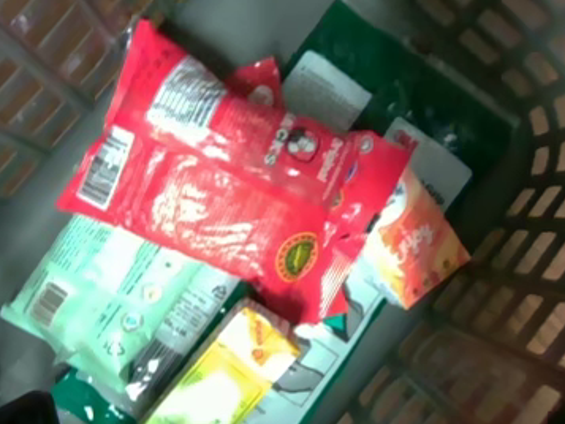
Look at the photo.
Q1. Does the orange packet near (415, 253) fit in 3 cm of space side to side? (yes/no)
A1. no

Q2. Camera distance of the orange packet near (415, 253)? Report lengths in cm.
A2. 29.2

